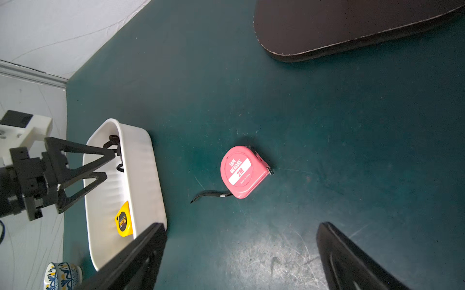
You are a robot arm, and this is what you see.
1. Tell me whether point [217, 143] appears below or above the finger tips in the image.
above
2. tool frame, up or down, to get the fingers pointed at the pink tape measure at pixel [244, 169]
down
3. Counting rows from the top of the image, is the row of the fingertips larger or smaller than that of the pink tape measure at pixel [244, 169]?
larger
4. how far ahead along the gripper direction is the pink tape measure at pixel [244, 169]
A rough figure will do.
0.11 m
